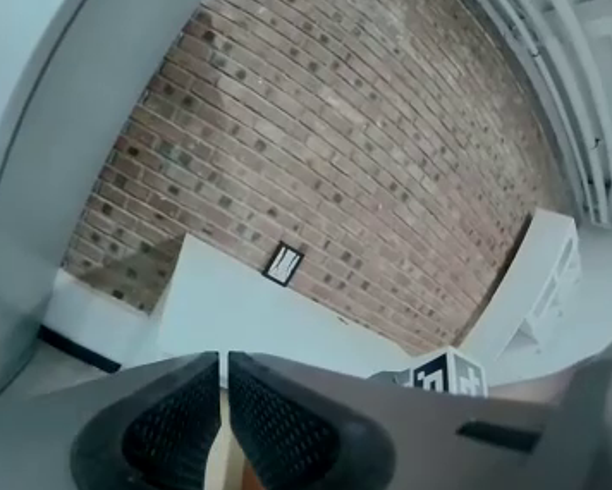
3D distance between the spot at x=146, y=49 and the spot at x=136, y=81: 10.3 centimeters
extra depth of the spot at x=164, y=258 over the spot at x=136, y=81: 34.3 centimeters
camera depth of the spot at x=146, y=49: 45.0 centimeters
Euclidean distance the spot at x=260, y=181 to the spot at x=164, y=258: 46.1 centimeters
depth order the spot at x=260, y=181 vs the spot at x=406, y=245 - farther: The spot at x=406, y=245
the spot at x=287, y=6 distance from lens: 74.0 centimeters
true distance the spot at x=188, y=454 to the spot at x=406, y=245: 128.9 centimeters
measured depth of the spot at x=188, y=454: 8.0 centimeters
